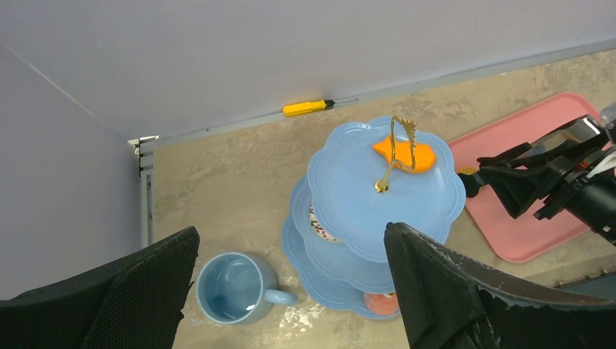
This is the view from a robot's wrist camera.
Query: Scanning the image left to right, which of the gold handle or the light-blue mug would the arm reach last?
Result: the gold handle
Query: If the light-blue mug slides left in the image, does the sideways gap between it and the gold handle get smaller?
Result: no
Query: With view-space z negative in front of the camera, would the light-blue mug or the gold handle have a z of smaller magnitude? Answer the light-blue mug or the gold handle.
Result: the gold handle
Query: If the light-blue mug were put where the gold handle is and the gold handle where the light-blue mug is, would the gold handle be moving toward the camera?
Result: no
